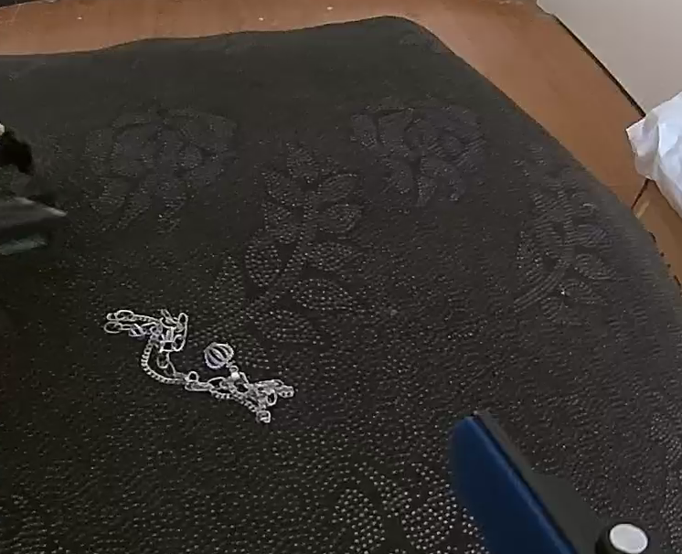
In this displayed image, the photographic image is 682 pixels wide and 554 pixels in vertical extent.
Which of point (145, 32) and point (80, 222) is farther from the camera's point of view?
point (145, 32)

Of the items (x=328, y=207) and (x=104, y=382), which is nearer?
(x=104, y=382)

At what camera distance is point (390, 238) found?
29.5 cm

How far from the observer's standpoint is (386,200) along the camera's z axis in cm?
31.2

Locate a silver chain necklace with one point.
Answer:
[221, 354]

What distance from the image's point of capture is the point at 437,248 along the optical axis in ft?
0.970

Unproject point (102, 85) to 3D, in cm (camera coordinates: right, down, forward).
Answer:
(-16.1, -13.4, 34.7)

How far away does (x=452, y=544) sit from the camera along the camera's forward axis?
0.673 ft

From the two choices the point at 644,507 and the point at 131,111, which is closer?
the point at 644,507

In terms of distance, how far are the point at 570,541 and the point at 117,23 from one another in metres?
1.444

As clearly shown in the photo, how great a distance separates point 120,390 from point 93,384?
0.012m

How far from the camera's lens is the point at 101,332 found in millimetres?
237

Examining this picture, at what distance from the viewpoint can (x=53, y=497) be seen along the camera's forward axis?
0.188 metres

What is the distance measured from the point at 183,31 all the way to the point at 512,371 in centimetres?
122.7

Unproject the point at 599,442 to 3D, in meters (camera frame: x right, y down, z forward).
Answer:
(0.127, 0.077, 0.241)

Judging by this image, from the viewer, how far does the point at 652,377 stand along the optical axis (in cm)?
26.6

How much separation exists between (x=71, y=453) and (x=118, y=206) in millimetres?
139

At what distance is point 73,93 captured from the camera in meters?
0.338
